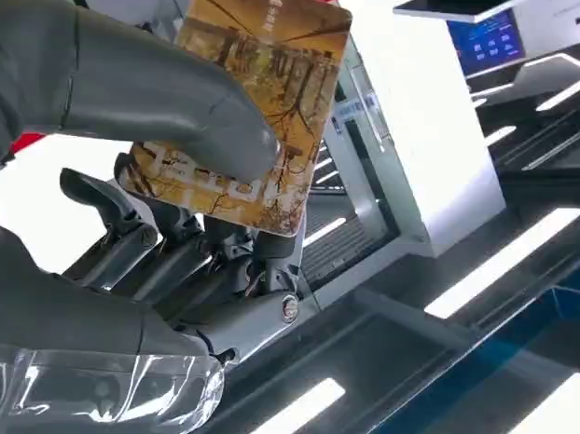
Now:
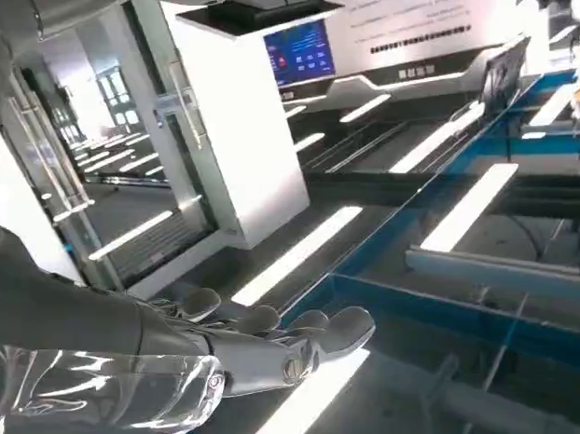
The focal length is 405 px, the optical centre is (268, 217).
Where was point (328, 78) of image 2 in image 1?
[516, 63]
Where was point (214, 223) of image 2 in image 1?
[395, 228]
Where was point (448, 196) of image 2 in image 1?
out of view
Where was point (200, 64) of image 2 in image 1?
[382, 65]
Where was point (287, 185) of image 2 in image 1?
[479, 185]
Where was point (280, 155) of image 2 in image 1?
[470, 150]
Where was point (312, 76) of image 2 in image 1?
[496, 64]
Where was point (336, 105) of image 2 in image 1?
[527, 93]
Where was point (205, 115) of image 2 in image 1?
[386, 116]
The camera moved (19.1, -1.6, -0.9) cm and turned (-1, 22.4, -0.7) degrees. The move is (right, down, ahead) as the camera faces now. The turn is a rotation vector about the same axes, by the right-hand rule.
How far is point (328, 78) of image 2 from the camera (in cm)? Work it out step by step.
Same point in image 1: (516, 63)
Lens distortion: small
Without the rotation = (516, 63) rotated by (1, -22.4, 0.7) degrees = (335, 78)
Shift in x = 335 - 328 = 7 px, too small to triangulate
Depth ≈ 837.7 cm
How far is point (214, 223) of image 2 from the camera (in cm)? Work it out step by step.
Same point in image 1: (395, 228)
Lens distortion: small
Without the rotation = (395, 228) rotated by (1, -22.4, 0.7) degrees = (233, 221)
Shift in x = 233 - 214 = 19 px
Pixels from centre = 233 - 268 = -35 px
Depth = (focal length · move right - pixels from centre · move ahead) / shift = (405 · 19.1 - (-35) · (-0.9)) / 19 = (7735.5 - 31.5) / 19 = 7704 / 19 = 405.5 cm
